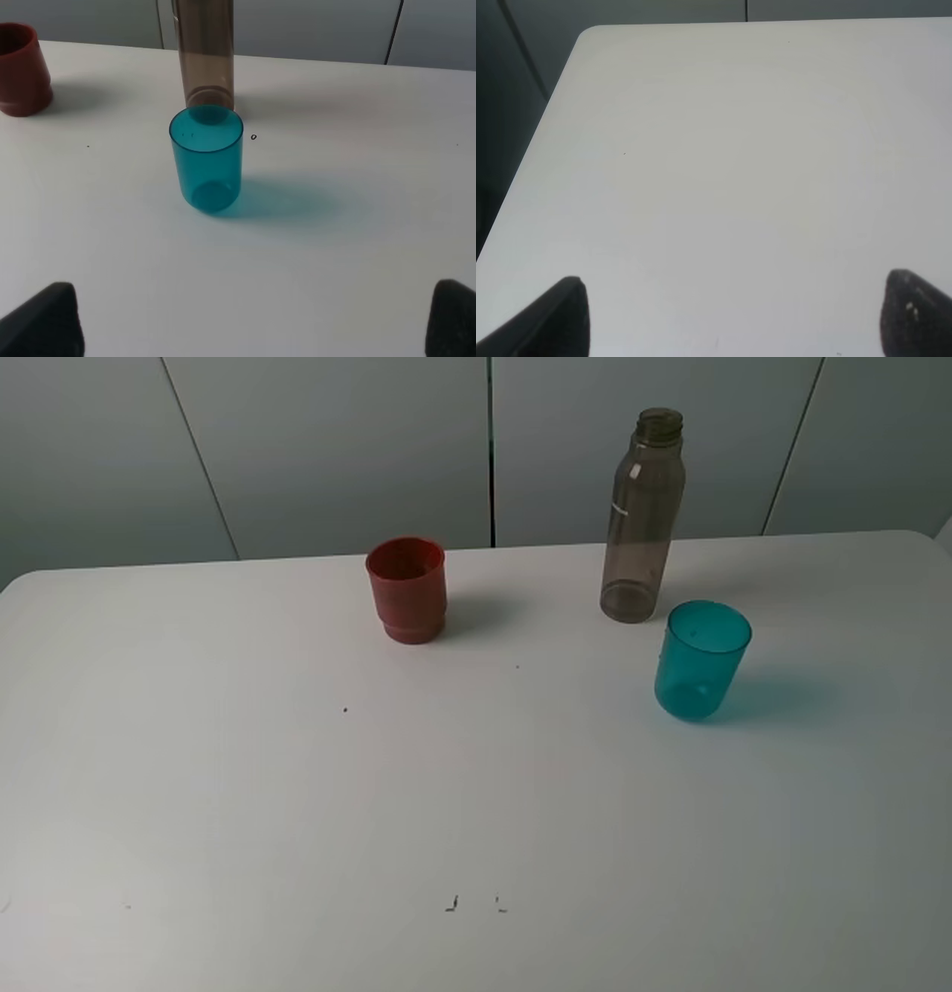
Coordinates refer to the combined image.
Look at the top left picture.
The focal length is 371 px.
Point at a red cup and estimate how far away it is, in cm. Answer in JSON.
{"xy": [23, 69], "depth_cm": 46.8}
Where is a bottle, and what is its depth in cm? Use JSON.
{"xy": [205, 57], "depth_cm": 44.6}
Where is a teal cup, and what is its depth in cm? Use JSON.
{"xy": [208, 160], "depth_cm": 35.3}
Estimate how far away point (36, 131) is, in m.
0.486
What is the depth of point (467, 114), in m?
0.528
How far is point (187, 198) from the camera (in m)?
0.407
